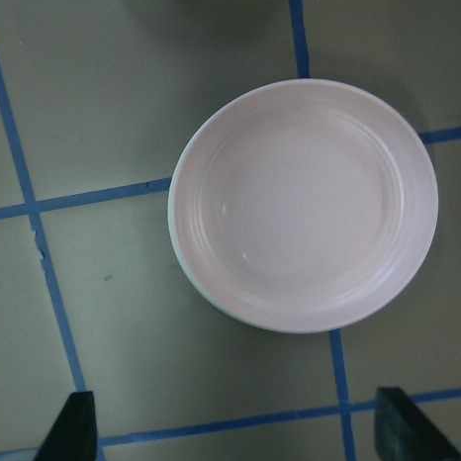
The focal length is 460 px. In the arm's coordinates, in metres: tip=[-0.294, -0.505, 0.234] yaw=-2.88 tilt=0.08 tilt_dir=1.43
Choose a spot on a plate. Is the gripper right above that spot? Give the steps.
Plate: pixel (303, 203)
Spot straight below the gripper: (221, 251)
Offset right in the image ≈ 0.068 m
Offset up in the image ≈ 0.040 m
Image right, in the arm's axes = (cos(yaw), sin(yaw)) = (cos(-2.88), sin(-2.88)) = (-0.966, -0.259)
Image up, in the arm's axes = (-sin(yaw), cos(yaw)) = (0.259, -0.966)
Move = offset right · image right + offset up · image up = 0.068 · (-0.966, -0.259) + 0.040 · (0.259, -0.966) = (-0.055, -0.056) m
New position = tip + move = (-0.294, -0.505) + (-0.055, -0.056) = (-0.349, -0.561) m
Length of the move = √((-0.055)² + (-0.056)²) = 0.078 m
Lined up (within 0.02 m)? 0.078 ≥ 0.02, so no
